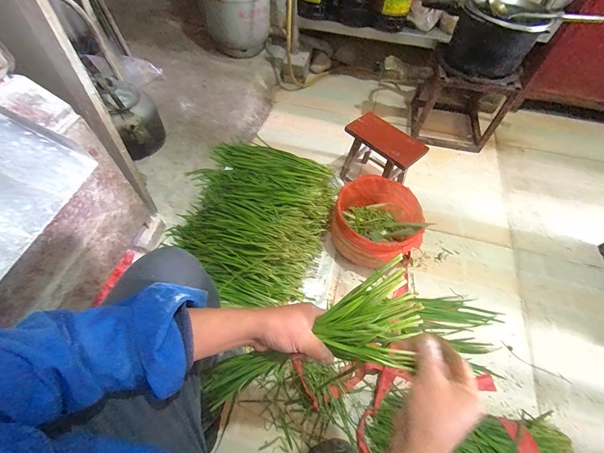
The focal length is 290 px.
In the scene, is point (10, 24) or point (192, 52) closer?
point (10, 24)

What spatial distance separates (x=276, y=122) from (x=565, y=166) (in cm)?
133.7

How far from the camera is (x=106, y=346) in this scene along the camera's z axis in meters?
0.337

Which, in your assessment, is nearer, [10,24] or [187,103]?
[10,24]

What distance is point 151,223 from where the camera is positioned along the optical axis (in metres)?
0.969

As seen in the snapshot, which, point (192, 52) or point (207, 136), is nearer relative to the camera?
point (207, 136)

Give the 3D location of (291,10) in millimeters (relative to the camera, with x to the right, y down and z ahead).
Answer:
(-56, -1044, 1375)

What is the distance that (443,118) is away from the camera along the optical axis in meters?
1.400

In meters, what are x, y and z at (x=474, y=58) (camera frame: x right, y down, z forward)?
(0.663, -0.648, 1.112)

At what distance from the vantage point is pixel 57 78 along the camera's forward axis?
643 mm

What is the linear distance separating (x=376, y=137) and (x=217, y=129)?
2.277ft

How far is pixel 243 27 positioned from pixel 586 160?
5.590ft

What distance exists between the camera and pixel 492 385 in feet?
2.699

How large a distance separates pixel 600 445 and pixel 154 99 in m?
1.928

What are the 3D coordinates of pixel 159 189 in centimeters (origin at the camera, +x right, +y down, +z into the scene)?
(-55.7, -14.5, 110.1)

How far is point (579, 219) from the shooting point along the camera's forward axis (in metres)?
1.125

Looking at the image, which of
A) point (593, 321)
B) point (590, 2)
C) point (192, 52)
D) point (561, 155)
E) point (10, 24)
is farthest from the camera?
point (192, 52)

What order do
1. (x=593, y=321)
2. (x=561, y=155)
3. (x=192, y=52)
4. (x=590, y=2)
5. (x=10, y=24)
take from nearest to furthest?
1. (x=10, y=24)
2. (x=593, y=321)
3. (x=590, y=2)
4. (x=561, y=155)
5. (x=192, y=52)

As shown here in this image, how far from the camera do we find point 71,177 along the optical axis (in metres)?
0.548

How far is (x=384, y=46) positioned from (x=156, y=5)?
4.407ft

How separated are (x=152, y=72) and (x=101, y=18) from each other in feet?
0.839

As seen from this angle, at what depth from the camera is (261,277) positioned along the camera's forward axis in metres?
0.896

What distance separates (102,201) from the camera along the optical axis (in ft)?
2.327
